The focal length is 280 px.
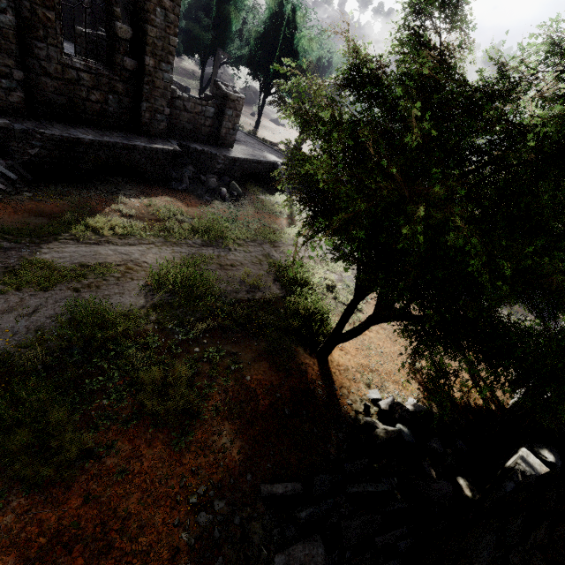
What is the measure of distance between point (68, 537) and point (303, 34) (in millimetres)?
38281

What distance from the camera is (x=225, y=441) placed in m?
5.05

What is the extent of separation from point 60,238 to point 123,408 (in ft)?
17.4

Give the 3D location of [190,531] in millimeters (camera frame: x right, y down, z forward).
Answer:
(-1276, 3436, 3906)

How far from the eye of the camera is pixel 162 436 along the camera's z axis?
187 inches

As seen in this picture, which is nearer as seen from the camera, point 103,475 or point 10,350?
point 103,475

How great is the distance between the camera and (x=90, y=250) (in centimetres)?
761

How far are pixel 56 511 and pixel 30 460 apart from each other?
0.76m

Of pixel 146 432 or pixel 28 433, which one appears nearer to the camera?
pixel 28 433

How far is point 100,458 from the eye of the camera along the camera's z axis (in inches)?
164

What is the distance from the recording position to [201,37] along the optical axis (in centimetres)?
2705

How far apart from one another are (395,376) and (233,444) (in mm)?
5379

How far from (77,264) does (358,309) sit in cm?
893

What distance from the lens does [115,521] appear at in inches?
146

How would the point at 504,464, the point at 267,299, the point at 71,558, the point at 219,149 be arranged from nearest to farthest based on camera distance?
the point at 71,558, the point at 504,464, the point at 267,299, the point at 219,149

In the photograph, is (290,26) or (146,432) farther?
(290,26)

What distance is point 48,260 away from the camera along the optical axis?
6785 mm

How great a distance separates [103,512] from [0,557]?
3.20 ft

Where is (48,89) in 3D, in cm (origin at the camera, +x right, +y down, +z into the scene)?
(-829, -685, 1003)

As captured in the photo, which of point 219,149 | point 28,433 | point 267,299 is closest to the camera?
point 28,433

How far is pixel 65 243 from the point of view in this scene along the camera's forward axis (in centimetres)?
745

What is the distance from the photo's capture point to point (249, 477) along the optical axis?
4727 mm

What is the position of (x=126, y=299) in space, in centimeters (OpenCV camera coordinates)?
(-366, 40, 664)
